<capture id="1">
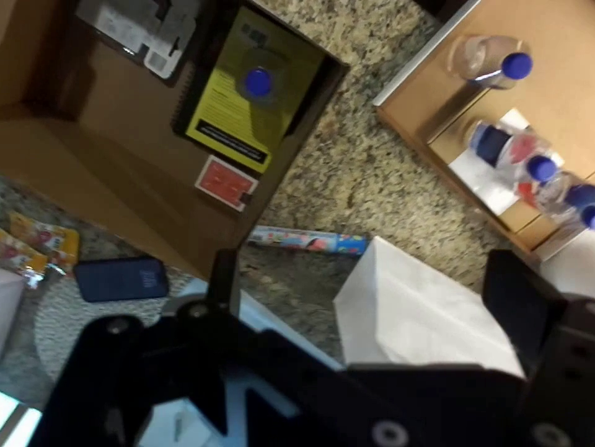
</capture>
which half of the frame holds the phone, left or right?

left

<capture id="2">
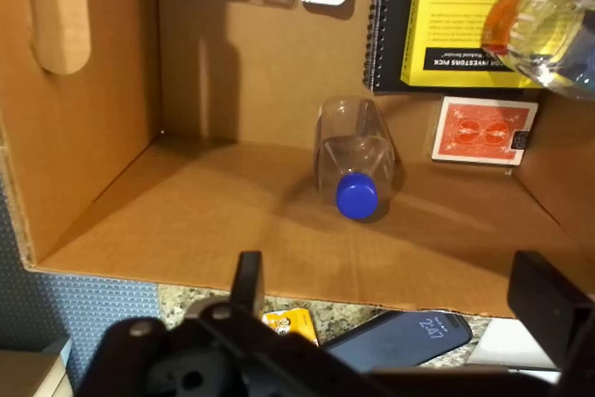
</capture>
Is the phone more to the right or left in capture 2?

right

